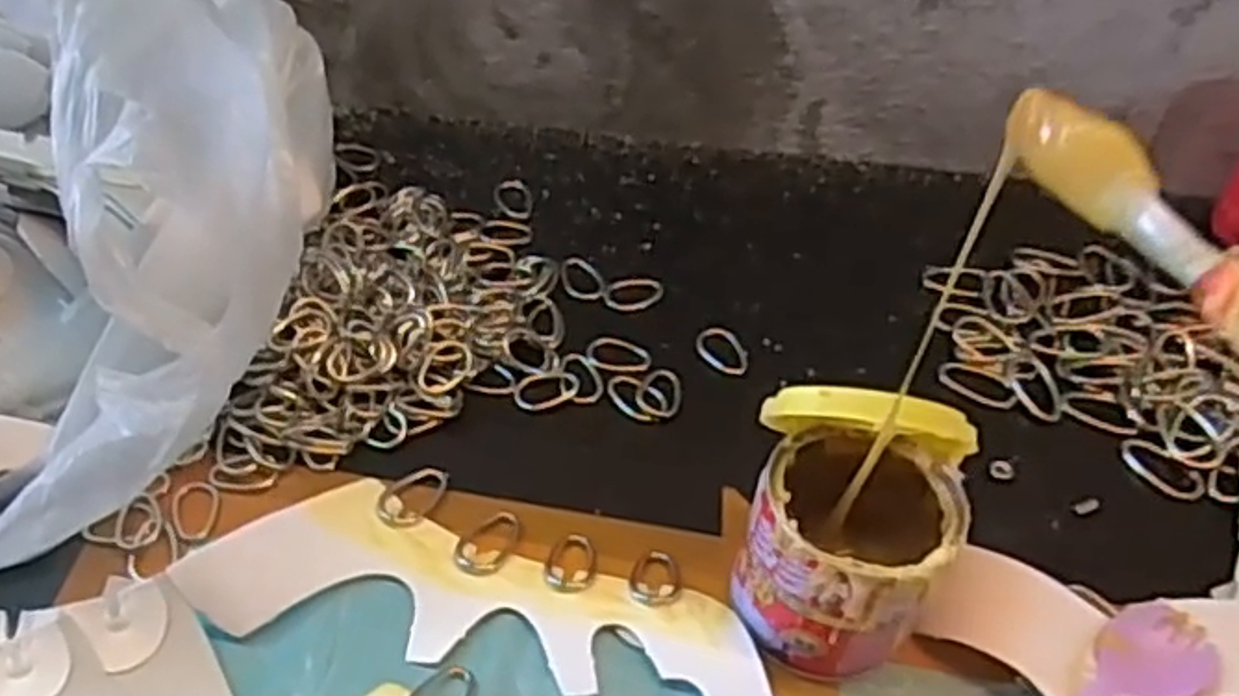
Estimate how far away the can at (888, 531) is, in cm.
35.7
